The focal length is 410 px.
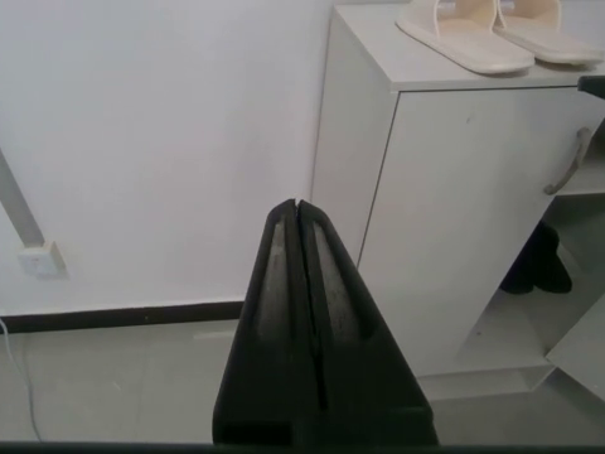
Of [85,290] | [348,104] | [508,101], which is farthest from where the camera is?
[85,290]

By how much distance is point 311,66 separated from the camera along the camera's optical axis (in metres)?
0.62

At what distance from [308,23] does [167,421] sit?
2.543ft

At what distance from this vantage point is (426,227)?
0.51 meters

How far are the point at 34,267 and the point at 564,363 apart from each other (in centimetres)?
103.4

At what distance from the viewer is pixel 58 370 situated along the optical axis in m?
0.83

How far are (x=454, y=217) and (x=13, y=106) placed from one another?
63.8cm

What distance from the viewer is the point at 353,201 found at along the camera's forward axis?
0.52 metres

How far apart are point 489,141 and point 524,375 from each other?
0.74 metres

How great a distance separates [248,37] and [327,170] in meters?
0.23

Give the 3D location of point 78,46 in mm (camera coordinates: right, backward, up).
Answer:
(-311, -540, 252)

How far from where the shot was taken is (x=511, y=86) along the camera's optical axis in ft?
1.33

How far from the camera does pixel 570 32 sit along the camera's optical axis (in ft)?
1.75

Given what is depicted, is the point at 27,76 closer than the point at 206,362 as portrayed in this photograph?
Yes

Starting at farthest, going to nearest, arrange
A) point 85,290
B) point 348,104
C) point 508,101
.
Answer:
point 85,290
point 348,104
point 508,101

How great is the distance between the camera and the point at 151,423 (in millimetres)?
800

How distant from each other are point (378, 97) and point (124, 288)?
0.68 meters

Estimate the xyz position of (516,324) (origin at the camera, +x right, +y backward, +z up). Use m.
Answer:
(0.455, -0.919, -0.210)

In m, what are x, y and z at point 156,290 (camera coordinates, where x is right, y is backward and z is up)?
(-0.318, -0.866, -0.138)

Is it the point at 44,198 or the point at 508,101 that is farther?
the point at 44,198

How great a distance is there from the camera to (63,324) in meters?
0.87

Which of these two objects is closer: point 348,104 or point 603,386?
point 348,104

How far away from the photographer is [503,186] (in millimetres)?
492
